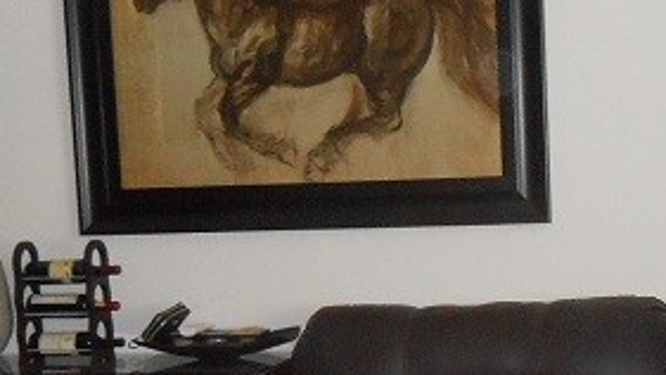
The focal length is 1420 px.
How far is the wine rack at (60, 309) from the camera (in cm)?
425.4
